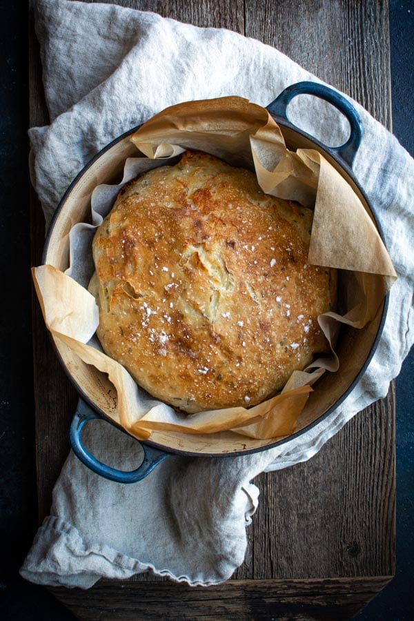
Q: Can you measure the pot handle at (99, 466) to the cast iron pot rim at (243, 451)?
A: about 11.1 cm
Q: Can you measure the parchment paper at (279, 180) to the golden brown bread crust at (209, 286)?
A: about 9.7 cm
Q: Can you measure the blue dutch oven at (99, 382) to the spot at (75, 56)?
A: about 27.7 cm
